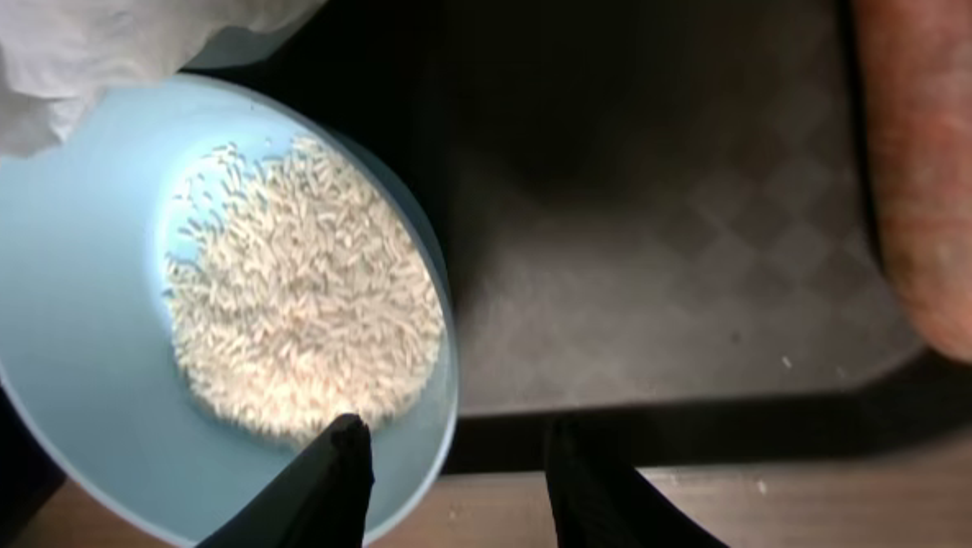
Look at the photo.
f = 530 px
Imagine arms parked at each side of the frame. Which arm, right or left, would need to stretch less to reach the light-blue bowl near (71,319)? Left.
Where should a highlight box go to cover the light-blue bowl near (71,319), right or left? Left.
